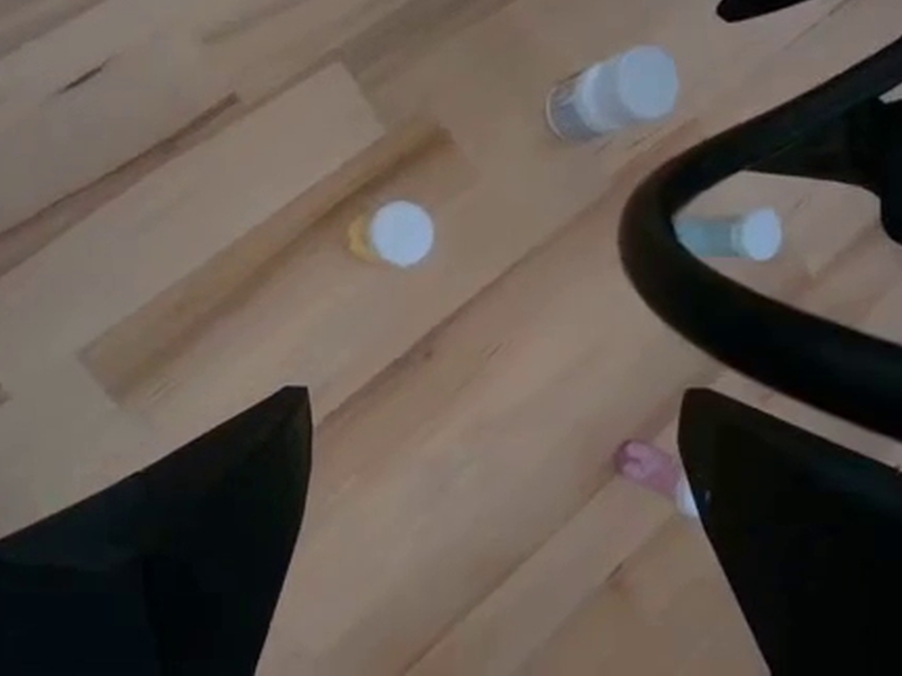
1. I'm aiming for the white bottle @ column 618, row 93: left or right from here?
I'd say right.
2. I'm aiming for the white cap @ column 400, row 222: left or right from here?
I'd say left.
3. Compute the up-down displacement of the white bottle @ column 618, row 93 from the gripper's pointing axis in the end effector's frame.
Nudge it 4.2 cm up.
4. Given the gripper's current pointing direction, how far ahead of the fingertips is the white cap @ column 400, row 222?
The white cap @ column 400, row 222 is 17.2 cm ahead.
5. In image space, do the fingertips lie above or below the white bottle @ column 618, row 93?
The fingertips appear below the white bottle @ column 618, row 93 in the 2D image.
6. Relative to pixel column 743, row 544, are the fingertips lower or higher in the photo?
The fingertips are higher in the photo.
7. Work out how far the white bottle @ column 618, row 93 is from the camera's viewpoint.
Roughly 30.2 cm from the viewpoint.
